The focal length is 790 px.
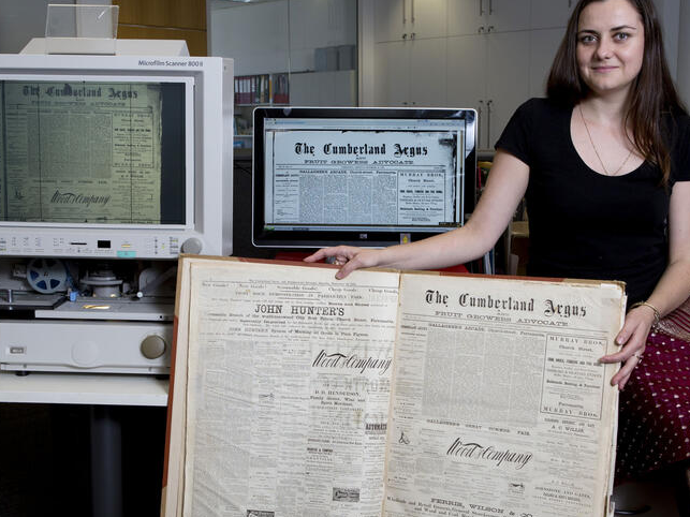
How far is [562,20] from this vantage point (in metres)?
5.71

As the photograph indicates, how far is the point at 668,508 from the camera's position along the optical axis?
131 centimetres

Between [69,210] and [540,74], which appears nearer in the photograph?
[69,210]

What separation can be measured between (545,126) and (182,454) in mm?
813

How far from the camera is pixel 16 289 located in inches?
55.3

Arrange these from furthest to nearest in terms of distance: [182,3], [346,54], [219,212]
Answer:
1. [346,54]
2. [182,3]
3. [219,212]

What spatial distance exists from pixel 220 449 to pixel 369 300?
299 millimetres

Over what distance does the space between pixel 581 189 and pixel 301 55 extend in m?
5.64

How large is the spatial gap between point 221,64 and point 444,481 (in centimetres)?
74

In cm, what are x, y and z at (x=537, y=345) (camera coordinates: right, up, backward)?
(25, -11, -102)

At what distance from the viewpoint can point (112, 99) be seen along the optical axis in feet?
4.32

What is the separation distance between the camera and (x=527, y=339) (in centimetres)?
102

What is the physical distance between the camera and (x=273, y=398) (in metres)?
1.09

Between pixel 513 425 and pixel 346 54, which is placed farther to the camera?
pixel 346 54

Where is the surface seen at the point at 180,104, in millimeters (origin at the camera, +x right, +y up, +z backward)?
(-272, 255, -1310)

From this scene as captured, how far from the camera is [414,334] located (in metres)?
1.05

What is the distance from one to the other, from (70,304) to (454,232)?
2.20ft

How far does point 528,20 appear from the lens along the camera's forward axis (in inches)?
231

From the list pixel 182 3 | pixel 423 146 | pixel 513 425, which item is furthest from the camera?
pixel 182 3

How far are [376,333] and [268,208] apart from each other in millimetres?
675

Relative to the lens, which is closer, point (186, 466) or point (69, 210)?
point (186, 466)

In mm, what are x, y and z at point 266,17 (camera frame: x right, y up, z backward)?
(-650, 2000, -6566)

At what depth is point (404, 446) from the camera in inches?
41.6
